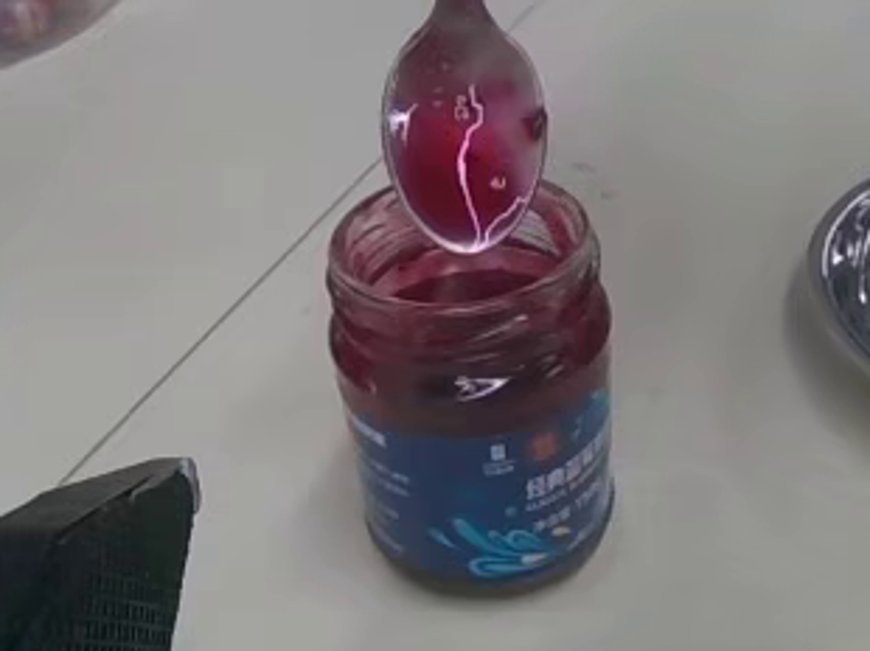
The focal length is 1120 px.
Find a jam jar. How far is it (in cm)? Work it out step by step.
Pixel: (472, 357)
Edges: (343, 396), (606, 383)
Size in the image = √((606 − 343)² + (396 − 383)²) = 263 px
Physical size ≈ 5.0 cm
Distance = focal length × physical size / size in the image = 1120 × 5.0 / 263 = 21.3 cm
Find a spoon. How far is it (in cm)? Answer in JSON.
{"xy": [461, 99], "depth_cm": 18.0}
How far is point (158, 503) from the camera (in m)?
0.091
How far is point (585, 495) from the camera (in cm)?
22.4
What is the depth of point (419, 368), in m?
0.200
